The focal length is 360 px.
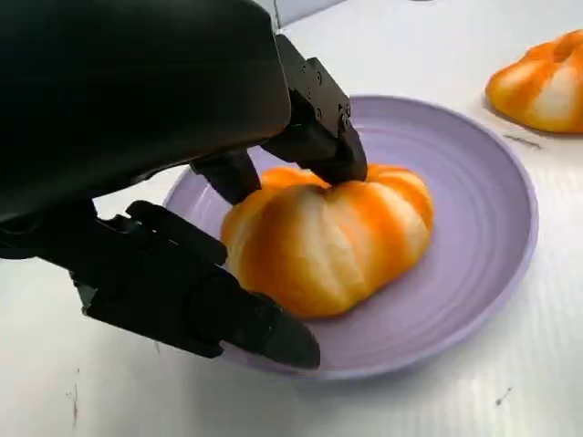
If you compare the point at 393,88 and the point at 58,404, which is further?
the point at 393,88

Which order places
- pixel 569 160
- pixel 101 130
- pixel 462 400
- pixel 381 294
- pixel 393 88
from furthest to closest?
pixel 393 88 → pixel 569 160 → pixel 381 294 → pixel 462 400 → pixel 101 130

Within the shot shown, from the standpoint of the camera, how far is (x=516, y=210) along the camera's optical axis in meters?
0.166

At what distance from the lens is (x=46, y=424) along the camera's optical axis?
0.555 ft

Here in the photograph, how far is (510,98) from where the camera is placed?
0.218 metres

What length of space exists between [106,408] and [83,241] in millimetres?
133

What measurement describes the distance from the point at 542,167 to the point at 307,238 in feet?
0.504

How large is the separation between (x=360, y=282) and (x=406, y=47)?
0.264 metres

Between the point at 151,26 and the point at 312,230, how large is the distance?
100 mm

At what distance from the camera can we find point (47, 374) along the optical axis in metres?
0.187

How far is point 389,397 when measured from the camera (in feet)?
0.474

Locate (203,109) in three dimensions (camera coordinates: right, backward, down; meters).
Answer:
(-0.017, -0.069, -0.021)

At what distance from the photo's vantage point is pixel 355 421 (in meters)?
0.141

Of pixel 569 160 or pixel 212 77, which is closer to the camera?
pixel 212 77

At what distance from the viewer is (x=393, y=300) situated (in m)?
0.165

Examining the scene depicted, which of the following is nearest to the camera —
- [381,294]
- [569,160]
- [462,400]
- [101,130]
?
[101,130]

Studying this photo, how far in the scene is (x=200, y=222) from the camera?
0.219 meters

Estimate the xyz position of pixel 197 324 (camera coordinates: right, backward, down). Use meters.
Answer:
(-0.023, -0.090, 0.027)

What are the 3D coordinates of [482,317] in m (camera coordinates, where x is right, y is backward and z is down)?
(0.073, -0.136, 0.038)

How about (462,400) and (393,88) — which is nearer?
(462,400)

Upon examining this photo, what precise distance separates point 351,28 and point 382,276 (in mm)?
317

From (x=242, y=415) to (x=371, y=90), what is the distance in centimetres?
25.0

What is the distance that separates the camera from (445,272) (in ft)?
0.550
